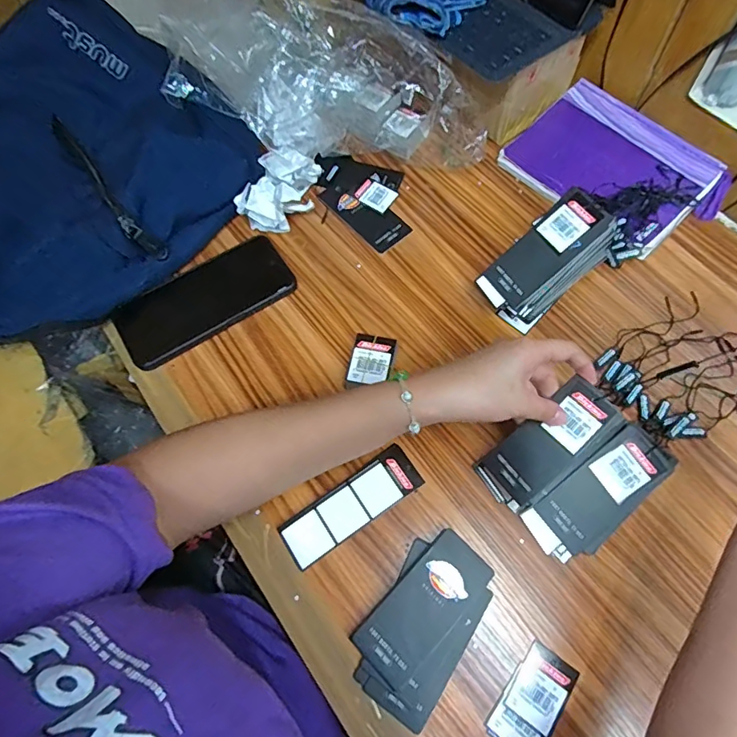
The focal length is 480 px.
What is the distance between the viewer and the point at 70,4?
538 mm

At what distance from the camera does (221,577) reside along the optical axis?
476mm

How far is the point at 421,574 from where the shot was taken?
376 millimetres

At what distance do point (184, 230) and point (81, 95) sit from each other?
19.4 cm

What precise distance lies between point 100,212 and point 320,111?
9.96 inches

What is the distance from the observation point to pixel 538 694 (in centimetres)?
34.9

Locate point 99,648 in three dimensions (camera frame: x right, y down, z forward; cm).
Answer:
(-12.6, 13.2, 24.2)

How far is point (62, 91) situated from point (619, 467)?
67.3cm

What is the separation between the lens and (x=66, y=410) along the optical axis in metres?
0.468

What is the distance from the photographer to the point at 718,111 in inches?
19.13

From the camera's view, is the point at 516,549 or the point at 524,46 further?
the point at 524,46

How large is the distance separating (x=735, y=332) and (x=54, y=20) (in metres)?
0.770

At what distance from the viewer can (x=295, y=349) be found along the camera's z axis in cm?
48.5

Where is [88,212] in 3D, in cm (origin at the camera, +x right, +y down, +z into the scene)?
(-28.2, -15.9, 51.4)

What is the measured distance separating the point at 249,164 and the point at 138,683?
47.2 centimetres

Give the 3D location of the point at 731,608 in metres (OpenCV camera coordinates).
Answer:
(0.186, 0.122, 0.235)

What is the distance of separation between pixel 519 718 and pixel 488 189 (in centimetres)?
50.8

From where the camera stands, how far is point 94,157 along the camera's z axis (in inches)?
20.91

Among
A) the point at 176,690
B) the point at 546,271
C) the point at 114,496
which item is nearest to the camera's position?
the point at 176,690

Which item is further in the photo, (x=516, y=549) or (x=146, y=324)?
(x=146, y=324)

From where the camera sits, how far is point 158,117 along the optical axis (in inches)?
20.48

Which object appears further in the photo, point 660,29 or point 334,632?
point 660,29

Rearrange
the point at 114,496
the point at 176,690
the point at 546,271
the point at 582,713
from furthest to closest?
1. the point at 546,271
2. the point at 582,713
3. the point at 114,496
4. the point at 176,690
